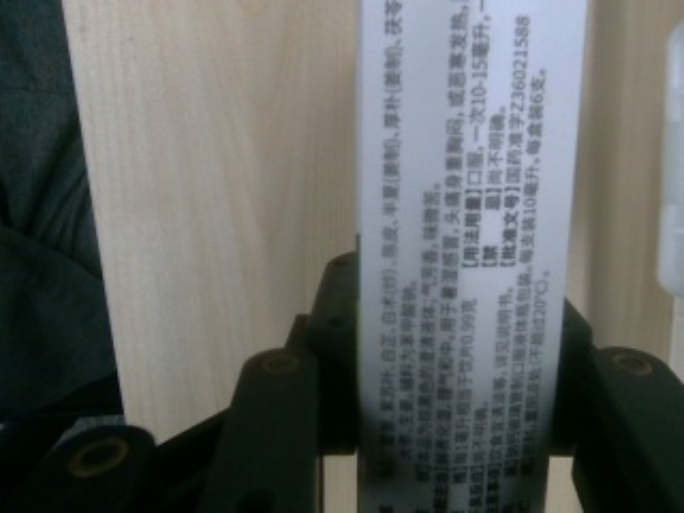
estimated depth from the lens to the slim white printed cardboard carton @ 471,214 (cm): 6
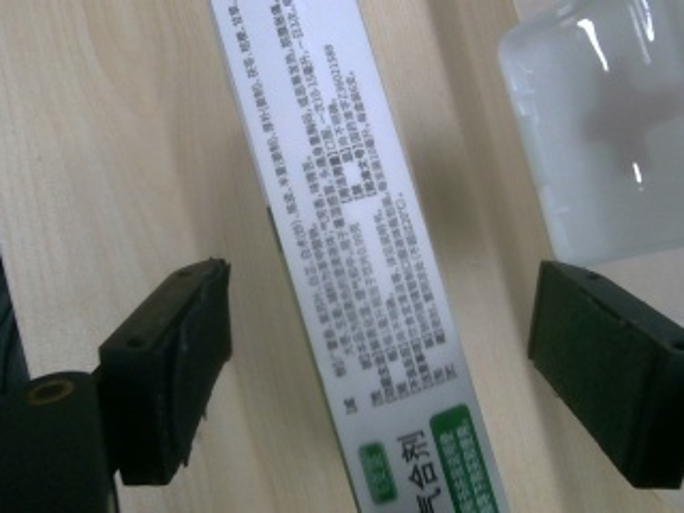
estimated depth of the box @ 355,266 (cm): 8
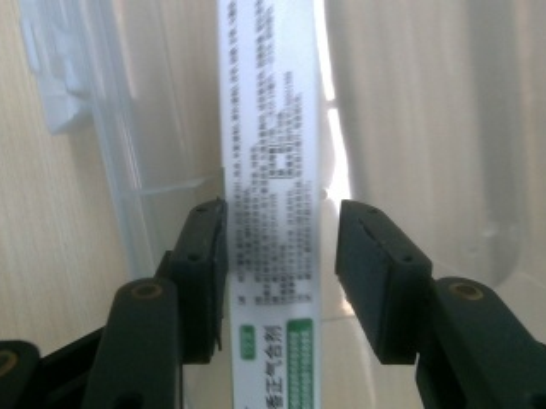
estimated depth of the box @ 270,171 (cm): 8
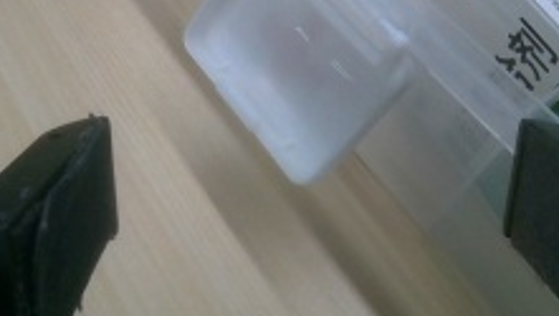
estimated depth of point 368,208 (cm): 22
